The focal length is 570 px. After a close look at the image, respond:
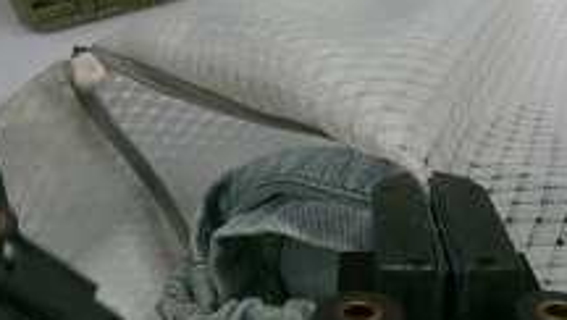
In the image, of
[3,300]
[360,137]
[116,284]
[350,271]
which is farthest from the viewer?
[116,284]

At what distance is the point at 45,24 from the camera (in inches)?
12.38

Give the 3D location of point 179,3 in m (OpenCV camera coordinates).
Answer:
(-0.057, -0.089, 0.342)

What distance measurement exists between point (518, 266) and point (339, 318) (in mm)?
25

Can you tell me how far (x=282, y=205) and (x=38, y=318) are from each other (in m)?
0.07

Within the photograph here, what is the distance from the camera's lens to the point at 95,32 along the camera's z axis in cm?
32.2

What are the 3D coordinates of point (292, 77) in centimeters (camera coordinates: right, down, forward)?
(0.3, -2.0, 14.0)

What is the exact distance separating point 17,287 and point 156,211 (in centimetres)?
9.9

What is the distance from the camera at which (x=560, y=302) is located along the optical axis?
6.6cm

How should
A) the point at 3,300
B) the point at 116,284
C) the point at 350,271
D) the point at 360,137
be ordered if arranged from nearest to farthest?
1. the point at 350,271
2. the point at 360,137
3. the point at 3,300
4. the point at 116,284

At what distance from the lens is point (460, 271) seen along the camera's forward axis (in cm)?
7.5

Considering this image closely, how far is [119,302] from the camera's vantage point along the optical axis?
0.744 ft

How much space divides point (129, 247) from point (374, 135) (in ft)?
0.50

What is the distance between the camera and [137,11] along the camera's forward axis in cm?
33.5

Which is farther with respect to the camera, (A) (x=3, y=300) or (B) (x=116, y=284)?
(B) (x=116, y=284)

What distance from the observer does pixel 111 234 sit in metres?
0.24

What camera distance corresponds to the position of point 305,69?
0.14m

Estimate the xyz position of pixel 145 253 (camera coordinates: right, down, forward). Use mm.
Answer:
(-54, 38, 239)

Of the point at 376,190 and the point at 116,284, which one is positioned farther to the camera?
the point at 116,284

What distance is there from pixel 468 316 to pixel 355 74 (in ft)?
0.24

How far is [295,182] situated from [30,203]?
132 millimetres

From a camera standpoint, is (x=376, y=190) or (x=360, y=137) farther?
(x=360, y=137)

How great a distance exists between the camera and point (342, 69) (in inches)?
5.37
